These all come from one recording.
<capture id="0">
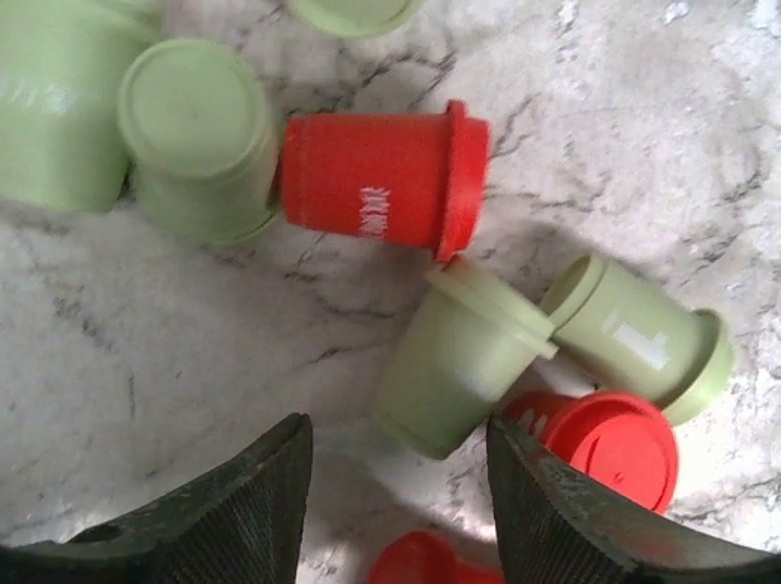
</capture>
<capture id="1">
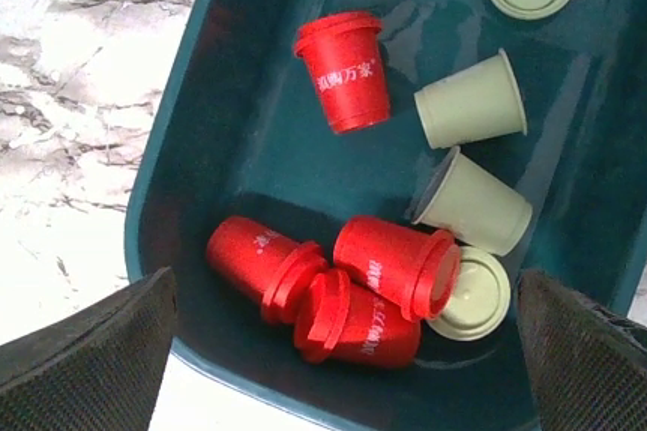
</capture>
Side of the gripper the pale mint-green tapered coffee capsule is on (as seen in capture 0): right
